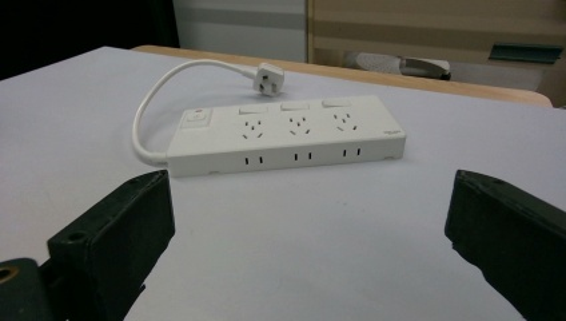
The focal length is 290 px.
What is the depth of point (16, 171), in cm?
28.5
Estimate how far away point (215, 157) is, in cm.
25.4
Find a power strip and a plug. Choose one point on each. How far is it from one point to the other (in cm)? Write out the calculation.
Power strip: pixel (335, 130), depth ~ 26.8 cm
Plug: pixel (270, 75), depth ~ 36.6 cm
Offset across the image ~ 10.2 cm
Depth offset = 36.6 - 26.8 = 9.8 cm
Total distance = sqrt(offset across the image**2 + depth offset**2) = sqrt(10.2**2 + 9.8**2) = 14.1 cm
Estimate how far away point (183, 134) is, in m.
0.276
